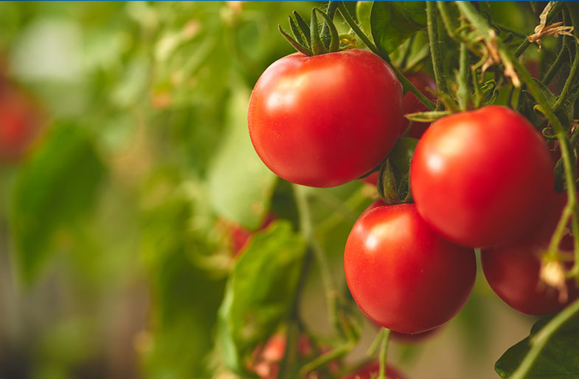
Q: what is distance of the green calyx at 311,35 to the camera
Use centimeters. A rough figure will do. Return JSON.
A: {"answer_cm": 34}
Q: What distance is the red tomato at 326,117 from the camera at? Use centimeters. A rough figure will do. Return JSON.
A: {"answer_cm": 32}
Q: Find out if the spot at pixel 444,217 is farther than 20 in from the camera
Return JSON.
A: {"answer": false}
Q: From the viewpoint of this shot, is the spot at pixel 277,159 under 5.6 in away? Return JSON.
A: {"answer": false}
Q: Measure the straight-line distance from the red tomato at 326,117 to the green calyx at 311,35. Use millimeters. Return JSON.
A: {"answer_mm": 40}
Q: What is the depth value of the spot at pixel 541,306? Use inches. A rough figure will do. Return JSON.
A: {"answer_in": 13}
